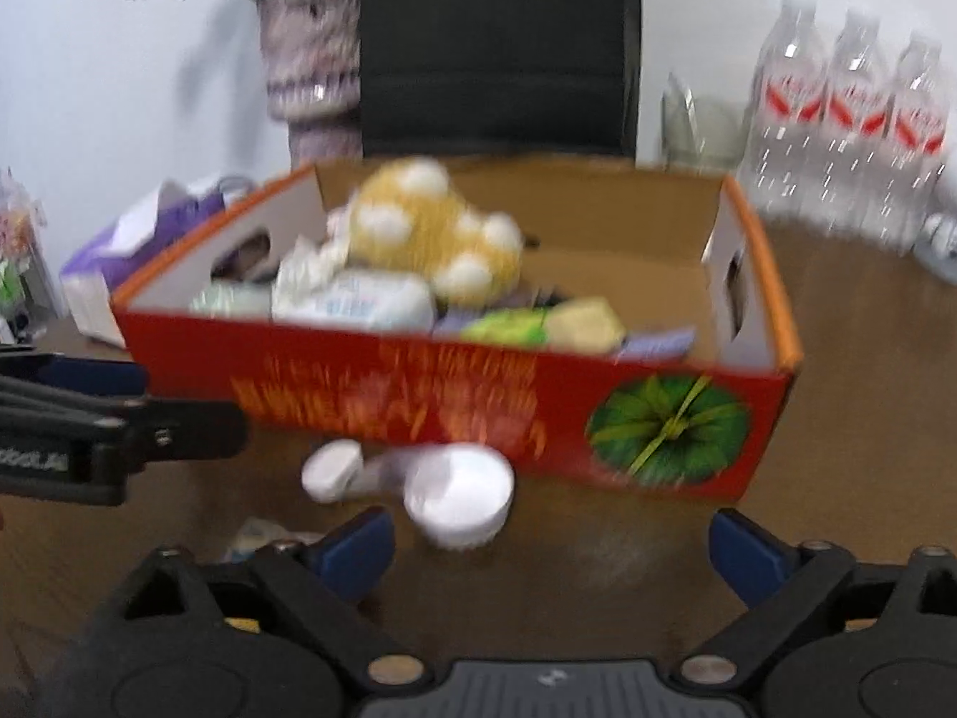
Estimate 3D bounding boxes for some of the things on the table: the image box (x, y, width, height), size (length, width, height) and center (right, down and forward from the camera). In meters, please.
- white round container: [404, 444, 111, 106]; [0.039, 0.038, 0.019]; [-0.008, 0.055, 0.200] m

